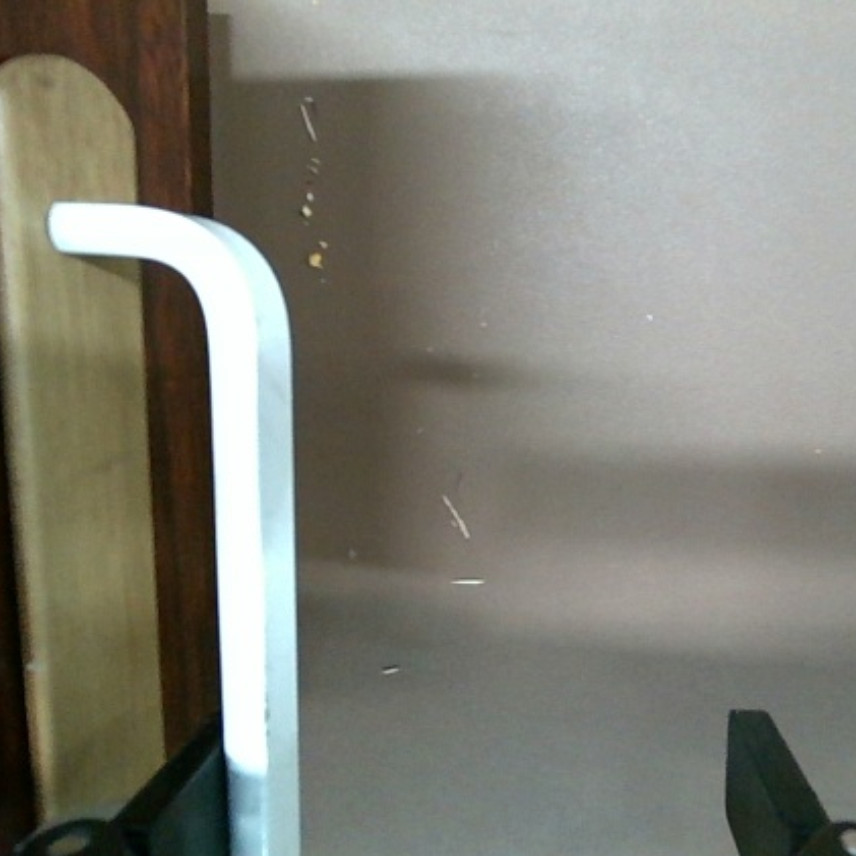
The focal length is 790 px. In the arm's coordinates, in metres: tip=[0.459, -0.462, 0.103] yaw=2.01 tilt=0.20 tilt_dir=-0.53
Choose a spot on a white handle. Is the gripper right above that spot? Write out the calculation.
White handle: pixel (236, 287)
Where the gripper would land: (570, 544)
Gap right in the picture ≈ -0.030 m
Gap up in the picture ≈ 0.092 m
Picture right, in the arm's axes = (cos(yaw), sin(yaw)) = (cos(2.01), sin(2.01)) = (-0.425, 0.905)
Picture up, in the arm's axes = (-sin(yaw), cos(yaw)) = (-0.905, -0.425)
Move = gap right × picture right + gap up × picture up = -0.030 × (-0.425, 0.905) + 0.092 × (-0.905, -0.425) = (-0.071, -0.066) m
New position = tip + move = (0.459, -0.462) + (-0.071, -0.066) = (0.388, -0.528) m
Length of the move = √((-0.071)² + (-0.066)²) = 0.097 m
Lined up (within 0.02 m)? 0.097 ≥ 0.02, so no
